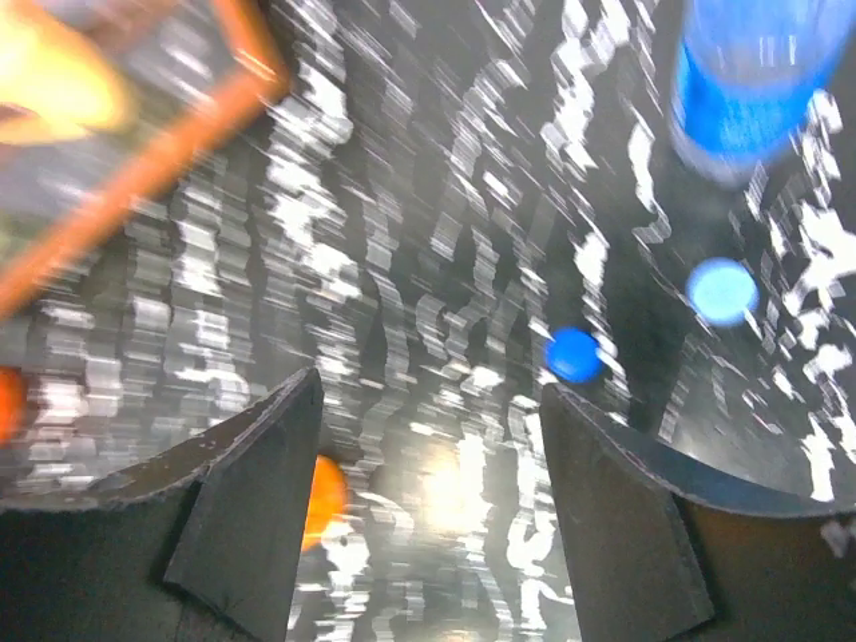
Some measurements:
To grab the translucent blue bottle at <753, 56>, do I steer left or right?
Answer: Right.
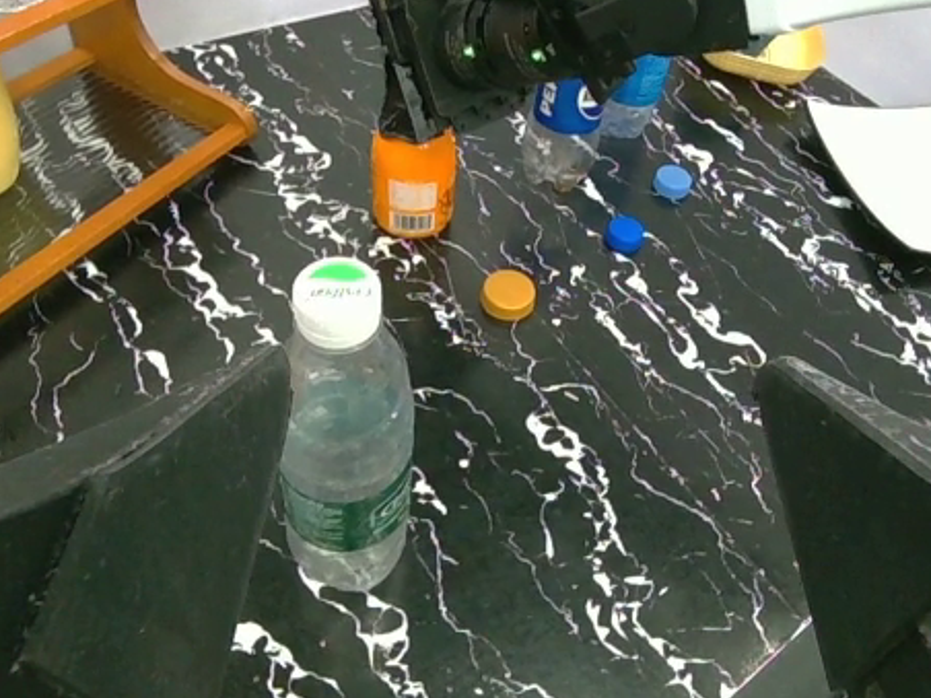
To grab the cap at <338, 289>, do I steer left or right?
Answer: Left.
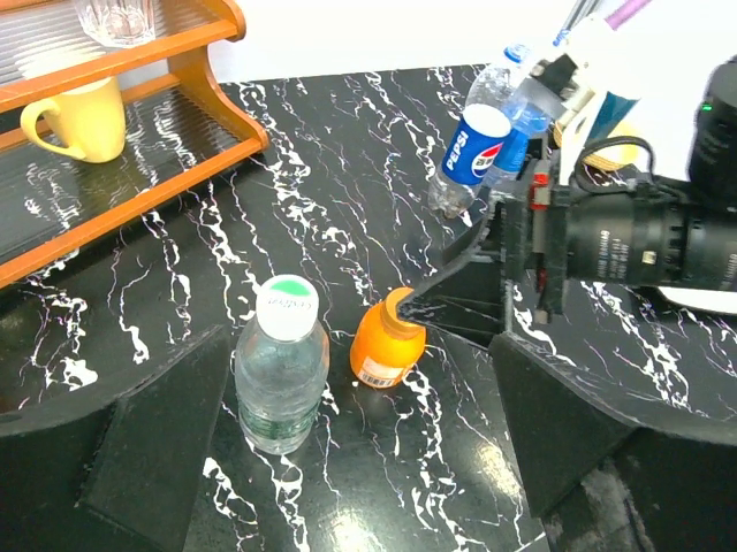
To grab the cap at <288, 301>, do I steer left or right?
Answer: Left.
